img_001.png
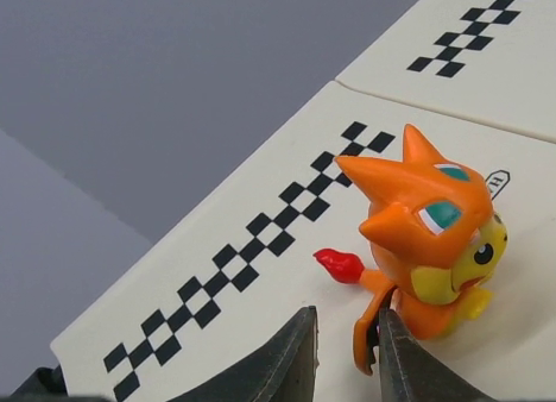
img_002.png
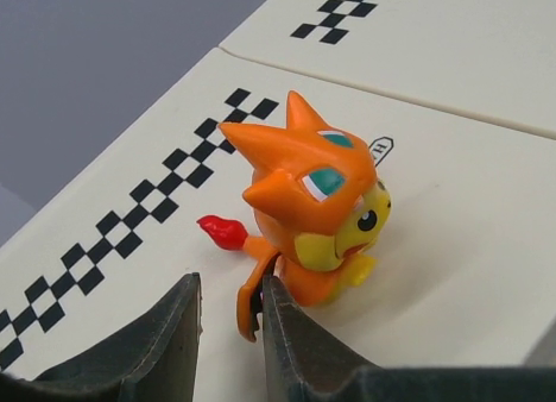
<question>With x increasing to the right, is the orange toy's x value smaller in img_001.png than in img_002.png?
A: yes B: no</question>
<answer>B</answer>
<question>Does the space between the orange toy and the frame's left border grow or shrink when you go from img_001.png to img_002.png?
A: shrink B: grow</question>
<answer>A</answer>
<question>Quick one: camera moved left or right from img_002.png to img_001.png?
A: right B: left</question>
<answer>B</answer>
